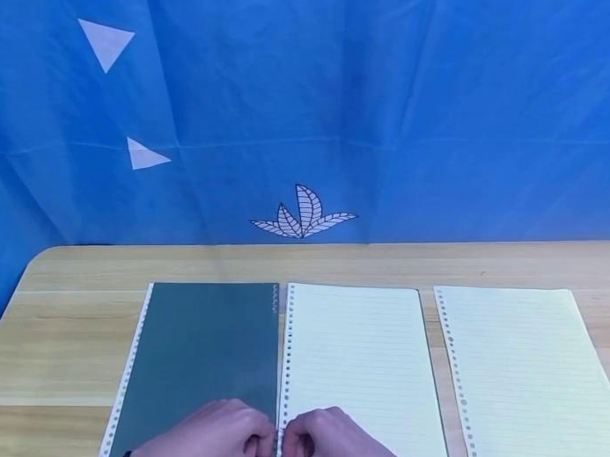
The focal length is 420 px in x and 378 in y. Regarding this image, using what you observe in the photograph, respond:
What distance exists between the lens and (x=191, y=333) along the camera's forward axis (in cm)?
54.2

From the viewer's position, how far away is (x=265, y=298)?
1.907ft

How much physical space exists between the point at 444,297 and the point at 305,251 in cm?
20.7

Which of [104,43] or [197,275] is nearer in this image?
[104,43]

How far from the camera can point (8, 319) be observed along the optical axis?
1.812 feet

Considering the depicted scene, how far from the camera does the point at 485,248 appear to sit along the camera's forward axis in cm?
65.6

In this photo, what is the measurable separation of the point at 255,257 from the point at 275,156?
20.1 centimetres

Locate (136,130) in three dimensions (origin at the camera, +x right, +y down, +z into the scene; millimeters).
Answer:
(-189, -121, 449)

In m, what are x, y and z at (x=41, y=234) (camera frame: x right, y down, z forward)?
(-0.399, 0.010, 0.597)

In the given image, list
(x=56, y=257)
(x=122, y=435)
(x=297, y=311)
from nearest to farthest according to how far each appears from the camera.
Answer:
1. (x=122, y=435)
2. (x=297, y=311)
3. (x=56, y=257)

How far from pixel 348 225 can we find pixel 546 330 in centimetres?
29.2

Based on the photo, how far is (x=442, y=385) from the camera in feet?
1.690

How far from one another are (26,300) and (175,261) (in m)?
0.220

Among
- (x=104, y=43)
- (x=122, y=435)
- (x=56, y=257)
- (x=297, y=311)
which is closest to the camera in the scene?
(x=104, y=43)

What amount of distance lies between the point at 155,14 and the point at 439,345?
0.518 m

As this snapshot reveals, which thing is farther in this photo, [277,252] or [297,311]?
[277,252]

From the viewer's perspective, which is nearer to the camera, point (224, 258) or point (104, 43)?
point (104, 43)

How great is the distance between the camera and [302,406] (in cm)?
49.2

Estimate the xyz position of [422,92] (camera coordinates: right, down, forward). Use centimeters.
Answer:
(11.6, -15.0, 42.2)

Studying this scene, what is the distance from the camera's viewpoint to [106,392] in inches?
19.41

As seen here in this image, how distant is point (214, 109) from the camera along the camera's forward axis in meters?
0.429

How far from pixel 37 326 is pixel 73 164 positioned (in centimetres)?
25.9

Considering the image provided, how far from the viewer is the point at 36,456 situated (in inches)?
17.48
